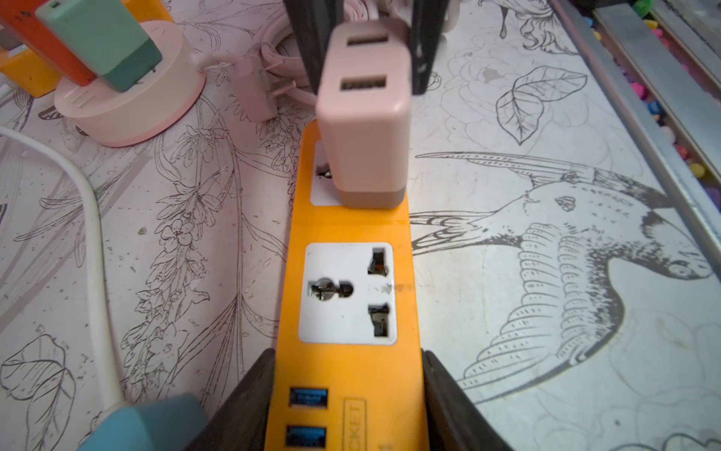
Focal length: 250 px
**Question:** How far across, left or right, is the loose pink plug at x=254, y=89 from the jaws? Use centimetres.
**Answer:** left: 5.9 centimetres

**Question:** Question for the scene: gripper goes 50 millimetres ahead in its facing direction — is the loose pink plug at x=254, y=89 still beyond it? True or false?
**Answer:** true

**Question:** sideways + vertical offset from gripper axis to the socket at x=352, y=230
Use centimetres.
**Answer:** right: 0.1 centimetres, then up: 4.1 centimetres

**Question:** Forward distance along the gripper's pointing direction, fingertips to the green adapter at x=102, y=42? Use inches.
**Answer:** about 4.3 inches

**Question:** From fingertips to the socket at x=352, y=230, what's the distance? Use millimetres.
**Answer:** about 47 millimetres

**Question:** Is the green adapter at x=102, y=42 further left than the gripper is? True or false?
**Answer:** true

